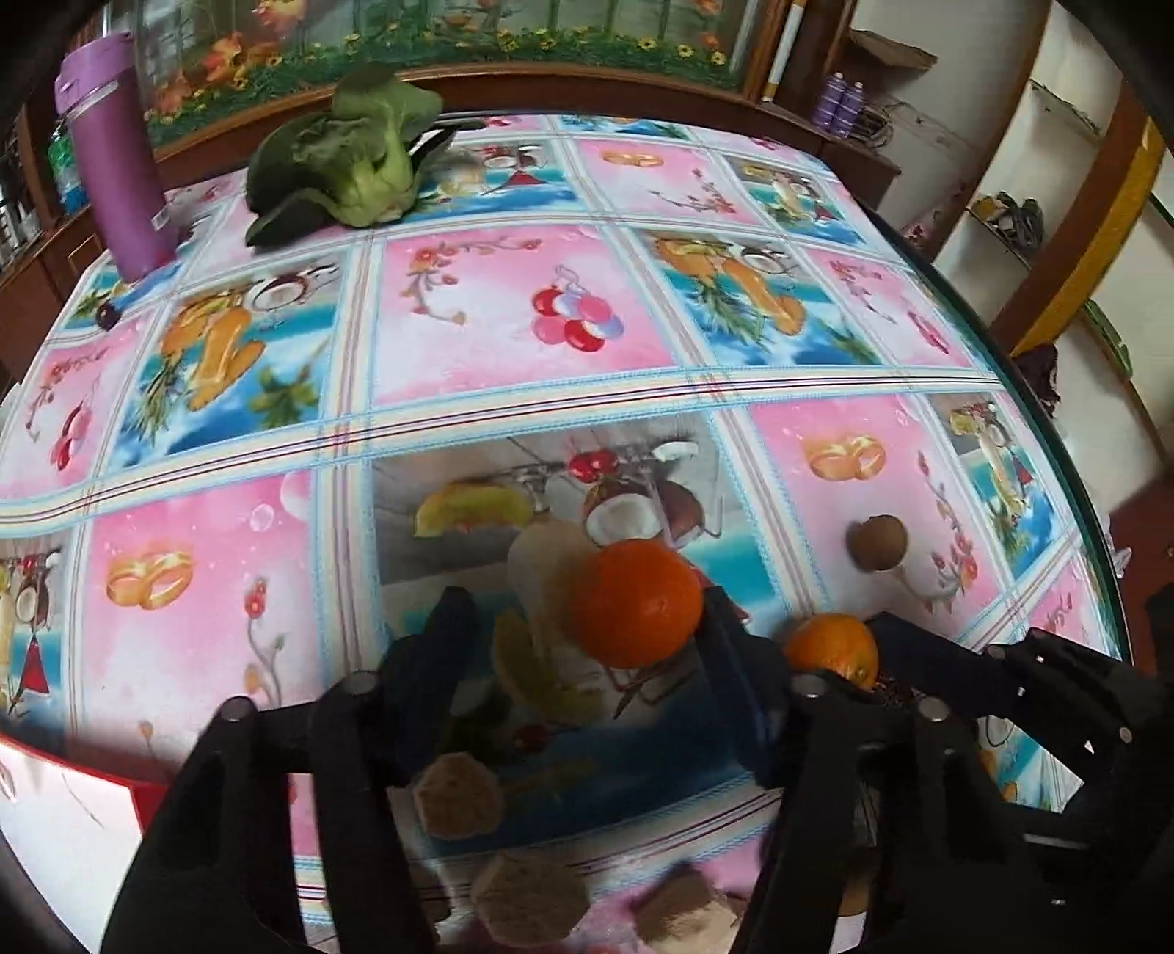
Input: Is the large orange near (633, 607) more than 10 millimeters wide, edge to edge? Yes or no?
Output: yes
